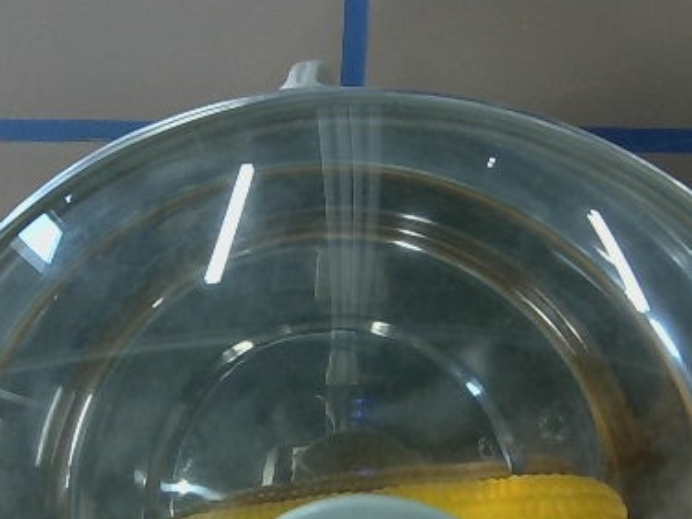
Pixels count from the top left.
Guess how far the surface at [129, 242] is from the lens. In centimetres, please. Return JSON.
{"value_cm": 24.2}

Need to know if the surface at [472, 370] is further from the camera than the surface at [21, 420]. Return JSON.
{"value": true}

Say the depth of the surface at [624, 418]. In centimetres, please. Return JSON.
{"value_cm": 26.1}

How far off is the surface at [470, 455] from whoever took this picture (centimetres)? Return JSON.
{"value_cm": 29.0}

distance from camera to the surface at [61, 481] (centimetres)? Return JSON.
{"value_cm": 25.6}

